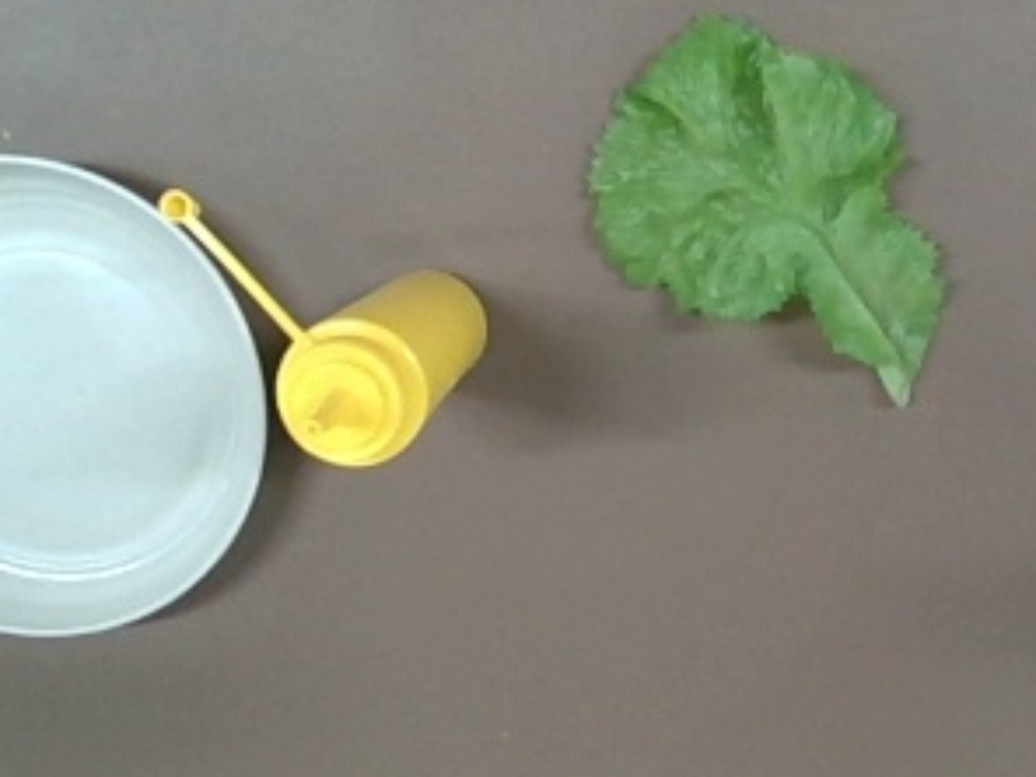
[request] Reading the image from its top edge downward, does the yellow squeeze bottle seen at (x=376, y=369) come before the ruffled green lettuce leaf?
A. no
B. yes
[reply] A
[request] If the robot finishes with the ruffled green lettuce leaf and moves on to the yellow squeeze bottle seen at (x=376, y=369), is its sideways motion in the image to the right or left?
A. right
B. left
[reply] B
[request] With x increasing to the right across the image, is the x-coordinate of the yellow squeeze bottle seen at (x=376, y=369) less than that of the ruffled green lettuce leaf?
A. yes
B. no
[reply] A
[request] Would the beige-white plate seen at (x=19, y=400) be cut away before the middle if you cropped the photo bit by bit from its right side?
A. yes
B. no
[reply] B
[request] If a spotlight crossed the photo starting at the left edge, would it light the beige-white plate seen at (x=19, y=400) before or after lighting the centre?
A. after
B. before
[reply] B
